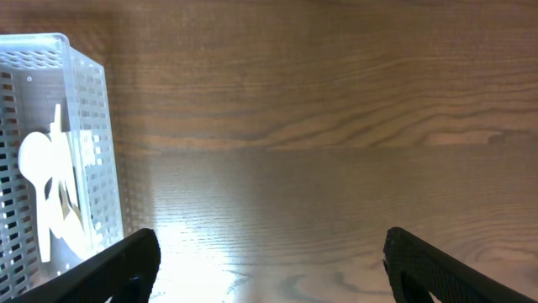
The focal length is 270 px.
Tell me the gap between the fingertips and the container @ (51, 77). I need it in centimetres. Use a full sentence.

Right now, the container is 38.3 centimetres from the gripper tips.

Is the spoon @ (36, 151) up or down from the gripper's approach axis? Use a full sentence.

In the gripper's own frame, the vertical direction toward the spoon @ (36, 151) is down.

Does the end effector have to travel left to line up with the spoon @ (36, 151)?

Yes.

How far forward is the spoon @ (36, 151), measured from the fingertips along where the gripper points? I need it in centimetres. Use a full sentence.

For the fingertips to be even with the spoon @ (36, 151), the arm must advance 23.0 centimetres.

